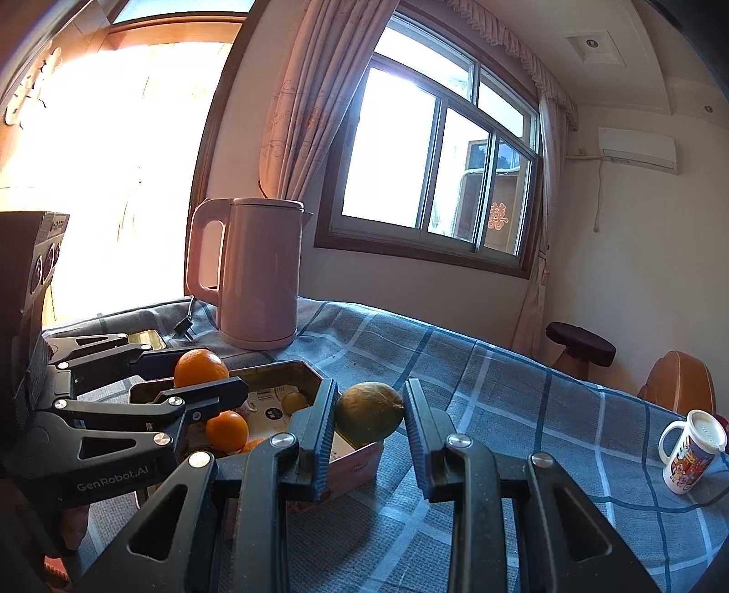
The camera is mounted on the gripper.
> Give me the depth of pixel column 150, row 252. (Unit: millimeters) Leave out the unit.
865
> Give me the depth of the brownish-green fruit at column 370, row 409. (Unit: millimeters) Leave out the unit.
105
> Give me the depth of the plaid cloth at column 501, row 397. (Unit: millimeters) Leave out the unit.
341
> Give me the depth of pixel column 449, row 519. (Unit: millimeters) Leave out the unit.
178
> Give me the depth of pixel column 210, row 219. (Unit: millimeters) Leave out the unit.
355
> Give me the depth of pixel column 599, row 305. (Unit: millimeters) Leave out the unit.
1720
> Using depth, how far is the brownish-green fruit at column 370, row 409 from the plaid cloth at column 501, row 397 in millimeters? Leave out the unit.
309
